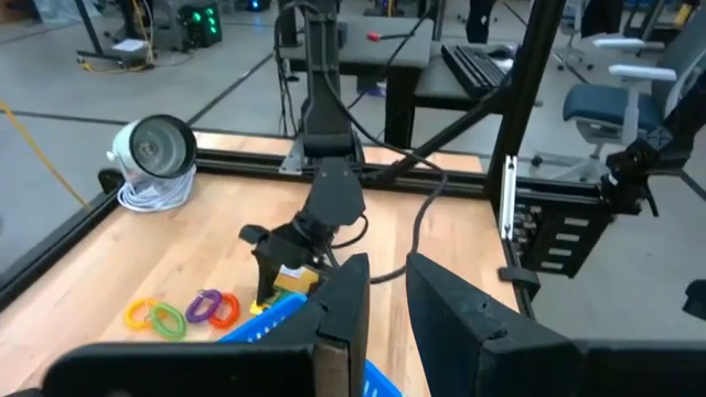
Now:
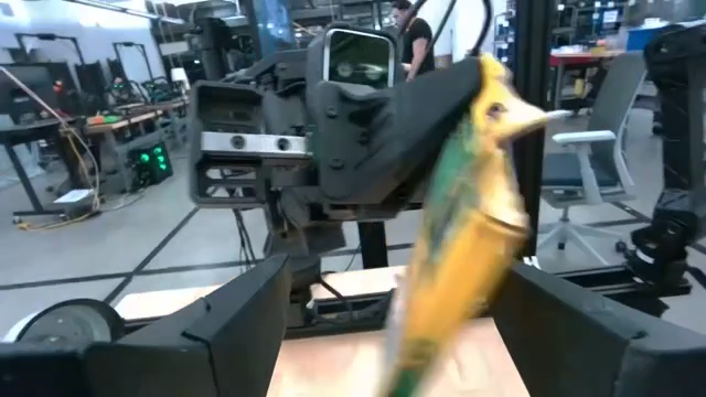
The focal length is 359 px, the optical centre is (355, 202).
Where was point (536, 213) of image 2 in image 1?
[525, 120]
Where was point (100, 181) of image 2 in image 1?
[154, 34]
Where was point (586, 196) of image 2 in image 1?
[622, 136]
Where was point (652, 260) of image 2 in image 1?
[616, 183]
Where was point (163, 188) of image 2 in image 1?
[213, 52]
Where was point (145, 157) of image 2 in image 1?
[196, 16]
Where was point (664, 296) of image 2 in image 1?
[615, 212]
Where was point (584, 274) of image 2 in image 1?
[558, 183]
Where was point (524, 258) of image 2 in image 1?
[507, 156]
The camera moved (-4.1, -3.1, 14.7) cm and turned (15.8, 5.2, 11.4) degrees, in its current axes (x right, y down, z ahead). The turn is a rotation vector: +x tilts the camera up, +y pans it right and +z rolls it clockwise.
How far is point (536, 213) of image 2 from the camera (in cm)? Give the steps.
Same point in image 1: (525, 120)
Lens distortion: small
With the camera's turn undone = (525, 120) rotated by (-15.8, -5.2, -11.4) degrees = (473, 194)
Disparity in x = 473 - 536 = -63 px
Pixels from centre = 473 - 355 = 118 px
Depth = (focal length · move right - pixels from centre · move ahead) / disparity = (359 · (-4.1) - 118 · 14.7) / (-63) = (-1471.9 - 1734.6) / (-63) = -3206.5 / (-63) = 50.9 cm
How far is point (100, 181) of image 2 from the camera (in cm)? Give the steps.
Same point in image 1: (154, 34)
Lens distortion: small
With the camera's turn undone = (154, 34) rotated by (-15.8, -5.2, -11.4) degrees = (106, 181)
Disparity in x = 106 - 100 = 6 px, too small to triangulate
Depth ≈ 405.4 cm
